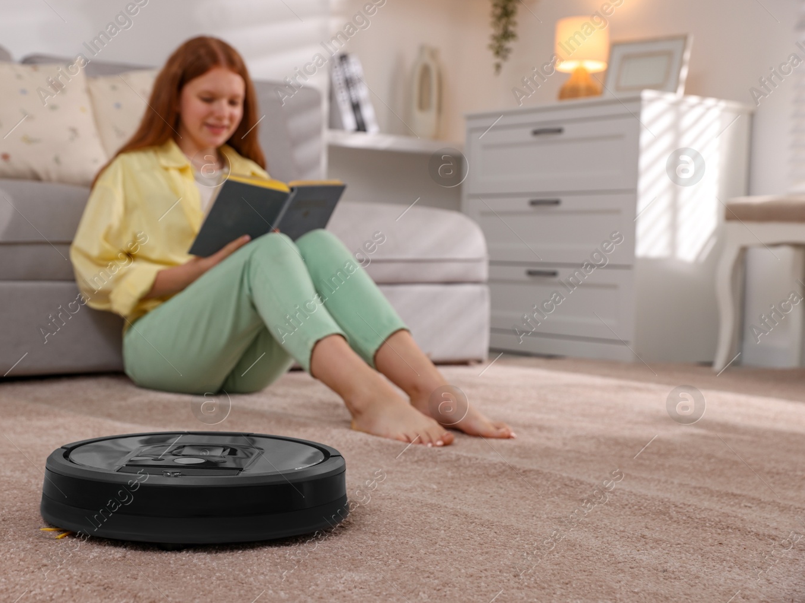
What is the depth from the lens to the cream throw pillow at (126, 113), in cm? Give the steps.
Edge pixels: (109, 75), (109, 158)
Actual size across the line of sight ~ 22.6 cm
Size in pixels = 158 - 75 = 83 px
Focal length ~ 900 px
Distance from the camera = focal length * actual size / size in pixels = 900 * 22.6 / 83 = 245.1 cm
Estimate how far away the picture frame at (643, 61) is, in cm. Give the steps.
Edge pixels: (608, 64), (688, 64)
Actual size across the line of sight ~ 27.5 cm
Size in pixels = 688 - 608 = 80 px
Distance from the camera = focal length * actual size / size in pixels = 900 * 27.5 / 80 = 309.4 cm
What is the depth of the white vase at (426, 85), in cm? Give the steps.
Edge pixels: (427, 45), (421, 137)
Actual size across the line of sight ~ 37.8 cm
Size in pixels = sqrt((427 - 421)**2 + (137 - 45)**2) = 92 px
Distance from the camera = focal length * actual size / size in pixels = 900 * 37.8 / 92 = 369.8 cm
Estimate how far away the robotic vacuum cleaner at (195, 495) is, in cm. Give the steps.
Edge pixels: (43, 487), (345, 487)
Actual size across the line of sight ~ 27.2 cm
Size in pixels = 345 - 43 = 302 px
Distance from the camera = focal length * actual size / size in pixels = 900 * 27.2 / 302 = 81.1 cm
